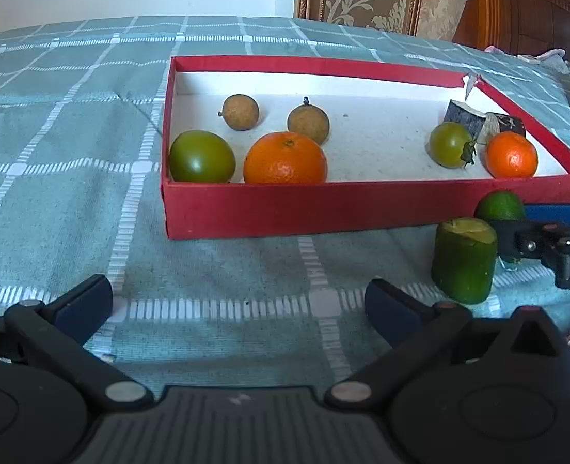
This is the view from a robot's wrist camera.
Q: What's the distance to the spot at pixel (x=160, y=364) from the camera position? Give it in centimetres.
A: 13.2 cm
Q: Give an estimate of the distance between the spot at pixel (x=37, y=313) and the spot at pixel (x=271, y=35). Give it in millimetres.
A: 515 mm
